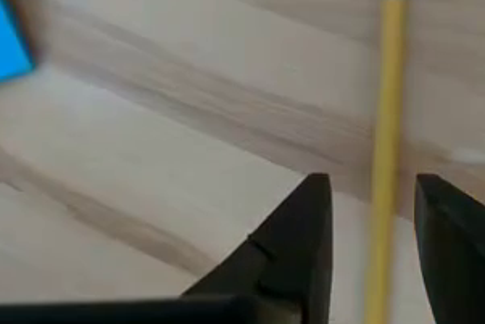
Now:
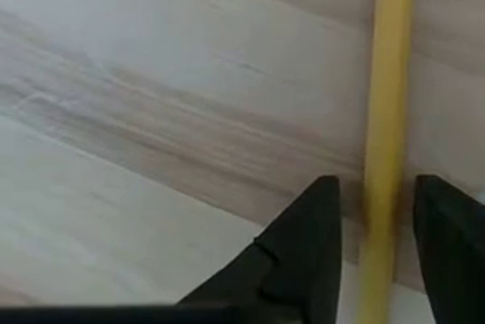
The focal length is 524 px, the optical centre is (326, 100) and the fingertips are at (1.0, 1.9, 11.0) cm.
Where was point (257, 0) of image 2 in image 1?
[302, 28]
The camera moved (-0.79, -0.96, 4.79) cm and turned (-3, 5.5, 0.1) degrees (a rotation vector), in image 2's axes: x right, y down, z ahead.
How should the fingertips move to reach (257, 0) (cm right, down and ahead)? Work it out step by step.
Same point in image 1: (302, 28)
Lens distortion: small
Corrected for the turn = (302, 28) rotated by (3, -5.5, -0.1) degrees = (251, -1)
Shift in x = 251 − 257 = -6 px, too small to triangulate
Estimated depth ≈ 9.3 cm
Right of the camera = (x − centre x) × depth / focal length = (257 − 326) × 9.3 / 524 = -1.2 cm
Down from the camera = (y − centre y) × depth / focal length = (0 − 100) × 9.3 / 524 = -1.8 cm
From the fingertips = (right, down, depth) − fingertips = (-1.2, -1.8, 9.3) − (1.0, 1.9, 11.0) = (-2.2, -3.7, -1.7) cm
Is that point where the fingertips would close? no
